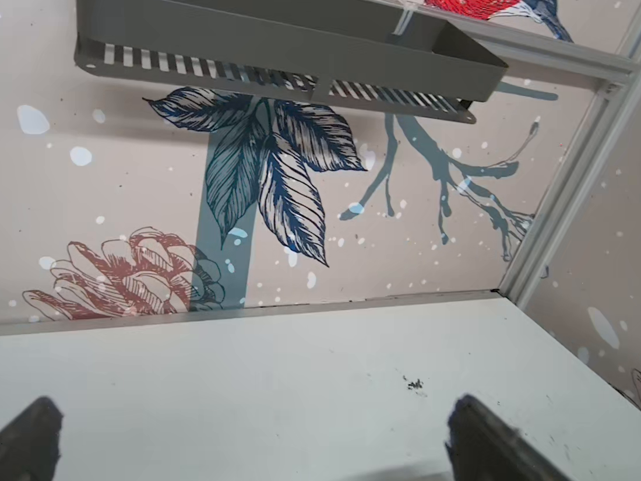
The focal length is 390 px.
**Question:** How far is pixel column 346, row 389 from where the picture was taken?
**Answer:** 53.6 cm

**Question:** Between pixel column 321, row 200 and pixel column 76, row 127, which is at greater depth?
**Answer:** Pixel column 321, row 200

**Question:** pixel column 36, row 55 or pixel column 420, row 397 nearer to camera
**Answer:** Pixel column 36, row 55

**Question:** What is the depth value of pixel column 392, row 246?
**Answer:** 71.8 cm

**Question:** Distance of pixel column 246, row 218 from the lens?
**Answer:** 56.1 cm

